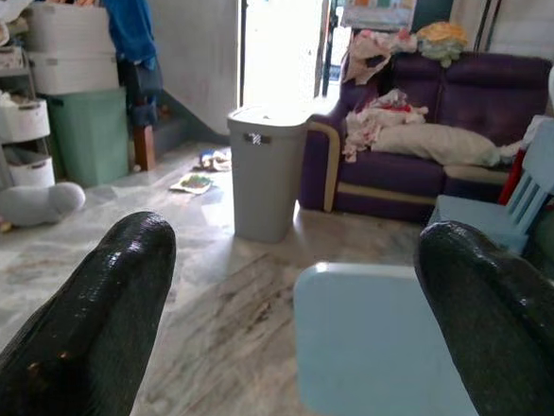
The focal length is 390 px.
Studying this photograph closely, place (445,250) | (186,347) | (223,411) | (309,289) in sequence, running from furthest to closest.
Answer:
(186,347)
(223,411)
(309,289)
(445,250)

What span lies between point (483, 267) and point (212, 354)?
1.196m

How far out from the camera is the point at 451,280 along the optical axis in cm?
8.6

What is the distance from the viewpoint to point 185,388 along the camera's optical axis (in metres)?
1.049

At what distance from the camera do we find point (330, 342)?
45.4 centimetres

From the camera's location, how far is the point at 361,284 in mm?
436

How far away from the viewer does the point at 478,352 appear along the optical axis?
7.6 centimetres

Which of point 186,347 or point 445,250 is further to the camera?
point 186,347

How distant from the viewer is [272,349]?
1.198 m

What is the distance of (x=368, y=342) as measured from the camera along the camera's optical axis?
450 mm

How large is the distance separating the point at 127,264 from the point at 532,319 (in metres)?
0.073

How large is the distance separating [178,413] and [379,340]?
29.62 inches

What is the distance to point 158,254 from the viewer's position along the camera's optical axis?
3.53 inches

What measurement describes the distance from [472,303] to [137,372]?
0.229 ft

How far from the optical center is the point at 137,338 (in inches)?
3.03

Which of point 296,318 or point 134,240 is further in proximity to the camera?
point 296,318

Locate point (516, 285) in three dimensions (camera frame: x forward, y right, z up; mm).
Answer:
(69, 43, -14)

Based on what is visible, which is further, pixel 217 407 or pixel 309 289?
pixel 217 407

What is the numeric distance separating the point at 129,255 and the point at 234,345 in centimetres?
120.1

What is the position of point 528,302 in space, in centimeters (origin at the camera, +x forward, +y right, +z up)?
(6.5, 4.3, -1.6)

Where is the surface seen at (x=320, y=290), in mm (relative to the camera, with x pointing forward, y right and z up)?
(441, 50, -95)

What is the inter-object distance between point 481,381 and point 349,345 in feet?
1.319

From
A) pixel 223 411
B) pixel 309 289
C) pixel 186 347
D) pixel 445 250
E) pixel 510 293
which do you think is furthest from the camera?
pixel 186 347
